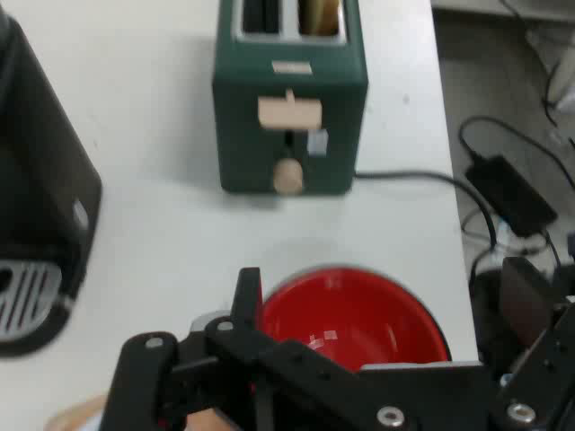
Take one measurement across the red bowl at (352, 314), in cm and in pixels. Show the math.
Physical span ≈ 14.8 cm
Opposite edges: (279, 288), (449, 357)
Span in pixels = √((449 - 279)² + (357 - 288)²) = 183 px
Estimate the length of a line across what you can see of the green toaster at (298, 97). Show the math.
Physical span ≈ 12.2 cm
Opposite edges: (214, 97), (366, 97)
Span in pixels = 366 - 214 = 152 px
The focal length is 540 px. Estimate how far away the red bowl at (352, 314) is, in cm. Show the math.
Depth = focal length × physical span / span in pixels = 540 × 14.8 / 183 = 43.7 cm
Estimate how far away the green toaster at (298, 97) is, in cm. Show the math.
Depth = focal length × physical span / span in pixels = 540 × 12.2 / 152 = 43.3 cm
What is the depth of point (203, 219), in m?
0.538
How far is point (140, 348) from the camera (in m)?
0.124
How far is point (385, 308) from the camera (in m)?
0.471
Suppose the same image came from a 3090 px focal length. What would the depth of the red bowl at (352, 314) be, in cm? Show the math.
Depth = focal length × physical span / span in pixels = 3090 × 14.8 / 183 = 249.9 cm
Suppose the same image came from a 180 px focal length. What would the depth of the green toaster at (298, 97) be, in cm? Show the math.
Depth = focal length × physical span / span in pixels = 180 × 12.2 / 152 = 14.4 cm
